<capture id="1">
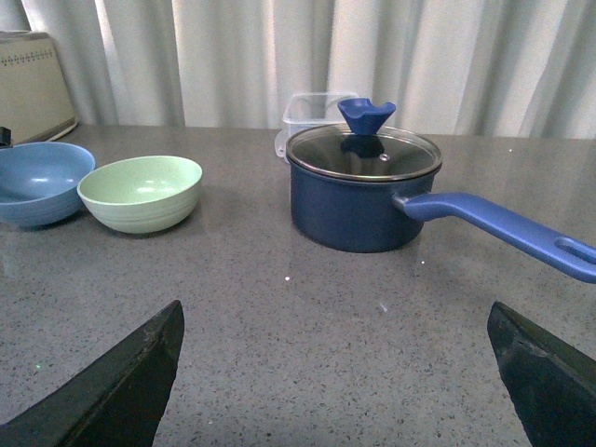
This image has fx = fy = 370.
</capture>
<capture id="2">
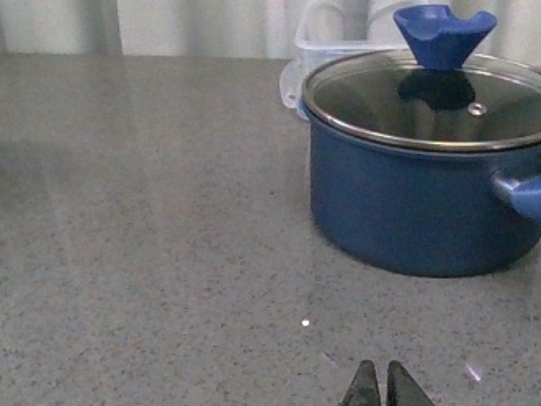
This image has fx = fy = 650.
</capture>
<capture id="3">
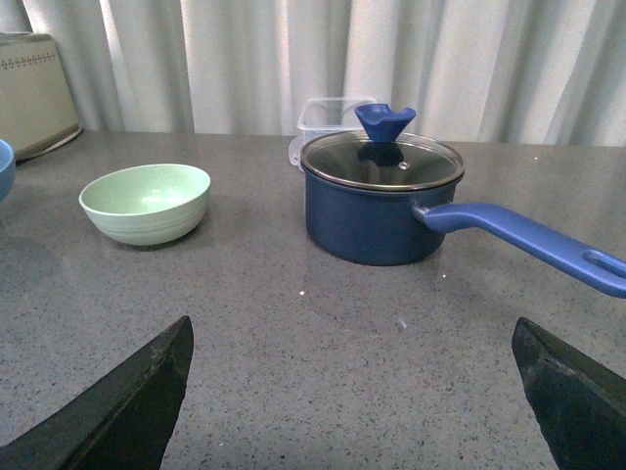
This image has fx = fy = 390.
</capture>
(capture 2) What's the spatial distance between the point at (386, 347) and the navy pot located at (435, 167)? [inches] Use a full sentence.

The segment joining the point at (386, 347) and the navy pot located at (435, 167) has a length of 3.8 inches.

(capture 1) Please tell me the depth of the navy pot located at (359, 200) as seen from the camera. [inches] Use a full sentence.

The navy pot located at (359, 200) has a depth from the camera of 13.9 inches.

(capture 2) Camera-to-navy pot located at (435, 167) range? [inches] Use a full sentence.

In camera coordinates, the navy pot located at (435, 167) has a depth of 13.4 inches.

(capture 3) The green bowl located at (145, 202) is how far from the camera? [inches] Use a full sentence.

Judging by eye, the green bowl located at (145, 202) is 18.6 inches from the camera.

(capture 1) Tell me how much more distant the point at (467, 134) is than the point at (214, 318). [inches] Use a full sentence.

The extra depth of the point at (467, 134) over the point at (214, 318) is 18.2 inches.

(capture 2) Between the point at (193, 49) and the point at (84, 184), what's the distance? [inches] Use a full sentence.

Measured in 3D, the distance from the point at (193, 49) to the point at (84, 184) is 14.2 inches.

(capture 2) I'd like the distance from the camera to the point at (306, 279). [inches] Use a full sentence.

The photo places the point at (306, 279) at a depth of 15.2 inches.

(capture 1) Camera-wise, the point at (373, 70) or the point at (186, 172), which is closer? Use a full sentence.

Comparing how far the point at (373, 70) and the point at (186, 172) are from the camera, the nearer is the point at (186, 172).

